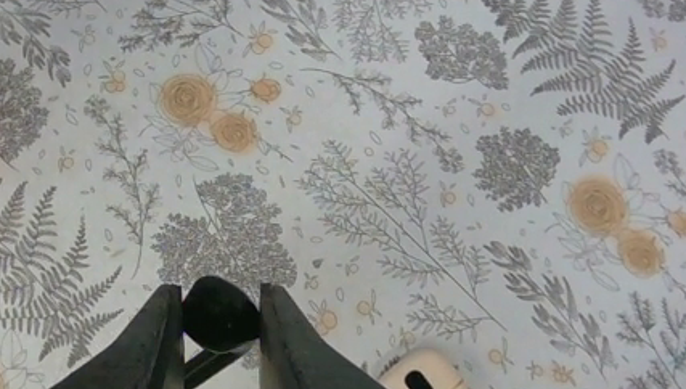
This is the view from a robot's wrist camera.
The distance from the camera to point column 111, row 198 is 44.8cm.
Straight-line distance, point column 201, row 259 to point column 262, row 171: 7.4cm.
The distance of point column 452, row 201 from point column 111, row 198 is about 22.9cm.
